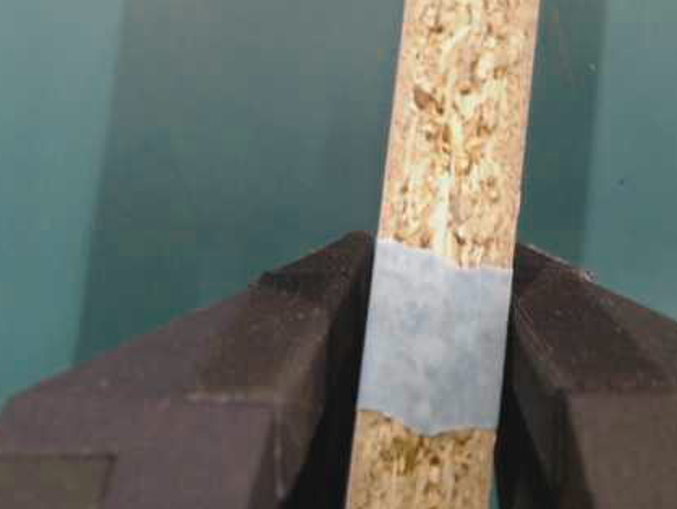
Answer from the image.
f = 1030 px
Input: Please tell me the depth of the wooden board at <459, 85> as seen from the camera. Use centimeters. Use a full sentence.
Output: The wooden board at <459, 85> lies at roughly 13 cm from the camera.
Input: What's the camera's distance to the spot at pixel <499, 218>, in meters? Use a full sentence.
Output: In camera coordinates, the spot at pixel <499, 218> has a depth of 0.13 m.
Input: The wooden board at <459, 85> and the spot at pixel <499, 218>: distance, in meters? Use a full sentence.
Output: The actual distance between the wooden board at <459, 85> and the spot at pixel <499, 218> is close to 0.02 m.
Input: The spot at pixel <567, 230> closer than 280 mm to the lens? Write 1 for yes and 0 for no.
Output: 1
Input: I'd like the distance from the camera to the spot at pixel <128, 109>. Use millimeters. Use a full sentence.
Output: In this image, the depth of the spot at pixel <128, 109> is roughly 152 mm.
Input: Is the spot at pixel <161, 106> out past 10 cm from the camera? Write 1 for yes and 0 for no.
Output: 1
